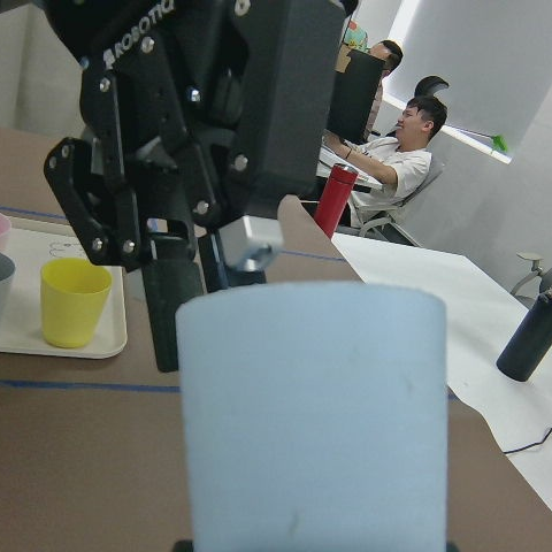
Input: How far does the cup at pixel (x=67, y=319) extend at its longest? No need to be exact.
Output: 10 cm
